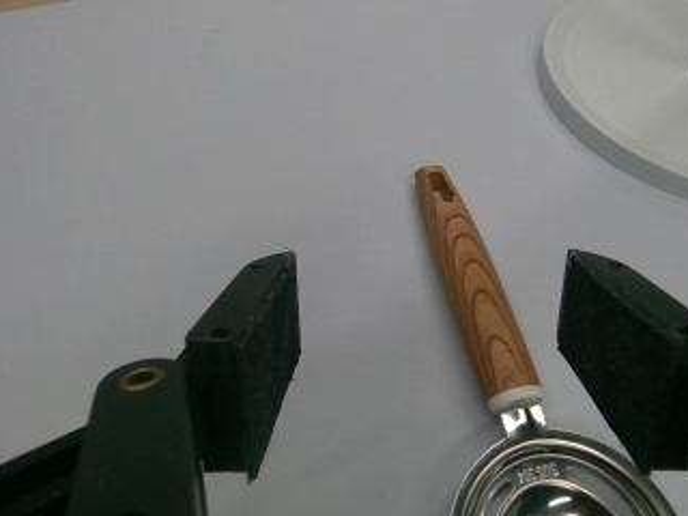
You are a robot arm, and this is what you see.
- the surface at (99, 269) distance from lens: 0.211m
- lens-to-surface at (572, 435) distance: 0.149m
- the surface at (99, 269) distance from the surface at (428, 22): 0.260m
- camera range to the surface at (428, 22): 0.320m
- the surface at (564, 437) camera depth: 0.149m
